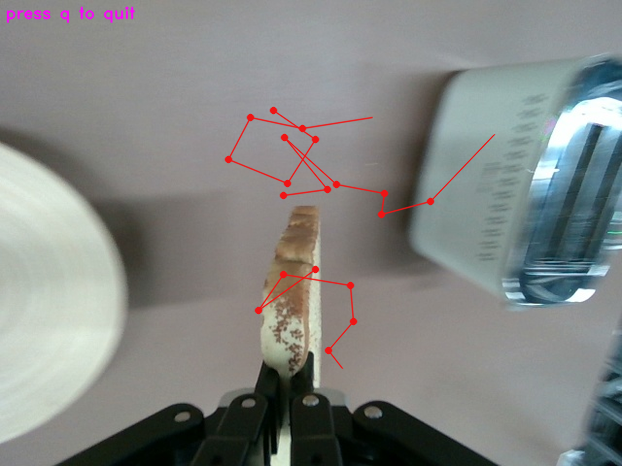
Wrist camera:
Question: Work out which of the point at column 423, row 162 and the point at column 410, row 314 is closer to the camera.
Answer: the point at column 423, row 162

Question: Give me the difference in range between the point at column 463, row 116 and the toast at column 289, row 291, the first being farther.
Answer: around 28.7 centimetres

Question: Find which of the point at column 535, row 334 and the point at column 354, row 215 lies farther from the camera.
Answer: the point at column 535, row 334

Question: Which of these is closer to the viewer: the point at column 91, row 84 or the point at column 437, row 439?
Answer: the point at column 437, row 439

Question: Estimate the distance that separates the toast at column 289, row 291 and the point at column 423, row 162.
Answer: around 40.4 centimetres

